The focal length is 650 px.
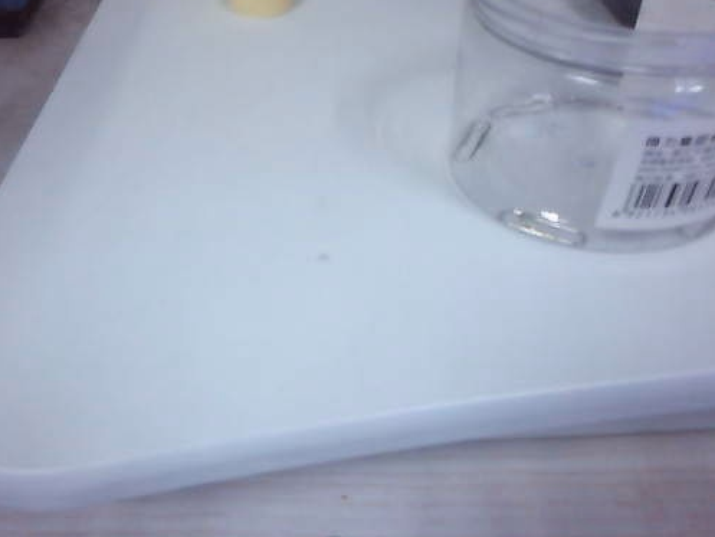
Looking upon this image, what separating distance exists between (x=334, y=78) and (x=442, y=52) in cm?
5.3

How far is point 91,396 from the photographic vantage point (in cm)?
16.9

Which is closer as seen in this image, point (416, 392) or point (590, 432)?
point (416, 392)

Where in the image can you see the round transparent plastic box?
[619, 98]

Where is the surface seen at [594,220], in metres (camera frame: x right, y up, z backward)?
(0.071, 0.014, -0.200)

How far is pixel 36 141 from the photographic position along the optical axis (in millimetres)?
258

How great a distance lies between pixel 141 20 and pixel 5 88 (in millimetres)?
138

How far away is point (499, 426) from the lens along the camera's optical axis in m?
0.171

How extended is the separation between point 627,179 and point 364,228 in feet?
0.260

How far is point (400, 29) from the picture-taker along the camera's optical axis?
32.5cm

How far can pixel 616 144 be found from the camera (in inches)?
7.23

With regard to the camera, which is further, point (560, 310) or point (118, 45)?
point (118, 45)

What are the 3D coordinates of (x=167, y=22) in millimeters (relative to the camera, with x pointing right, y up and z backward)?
(-98, 126, -339)

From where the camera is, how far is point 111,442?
6.24 inches

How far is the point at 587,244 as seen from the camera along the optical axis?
0.677 ft

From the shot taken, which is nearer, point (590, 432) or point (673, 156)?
point (673, 156)

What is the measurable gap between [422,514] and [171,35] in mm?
256

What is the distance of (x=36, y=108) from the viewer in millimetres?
403
